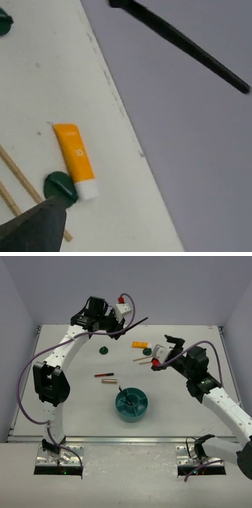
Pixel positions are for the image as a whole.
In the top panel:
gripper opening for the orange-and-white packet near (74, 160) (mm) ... 33
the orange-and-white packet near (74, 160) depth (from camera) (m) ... 0.49
